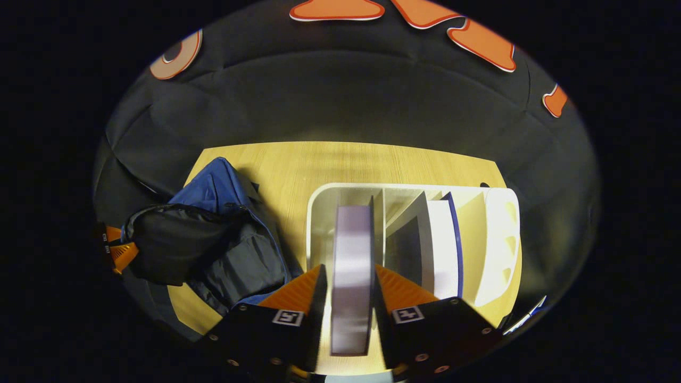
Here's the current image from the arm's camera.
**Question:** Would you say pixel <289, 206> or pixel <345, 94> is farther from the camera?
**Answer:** Pixel <289, 206>.

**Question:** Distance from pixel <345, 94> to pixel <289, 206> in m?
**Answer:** 0.325 m.

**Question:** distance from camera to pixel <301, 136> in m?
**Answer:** 0.469 m.

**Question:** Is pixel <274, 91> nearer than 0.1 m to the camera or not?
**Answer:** No.

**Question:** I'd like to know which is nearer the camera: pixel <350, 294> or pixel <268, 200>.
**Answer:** Pixel <350, 294>.

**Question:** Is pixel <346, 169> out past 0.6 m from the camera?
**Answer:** No.

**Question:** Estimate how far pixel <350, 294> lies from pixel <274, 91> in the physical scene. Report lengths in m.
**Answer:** 0.417 m.

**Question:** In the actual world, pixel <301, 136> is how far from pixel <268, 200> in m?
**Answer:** 0.232 m.

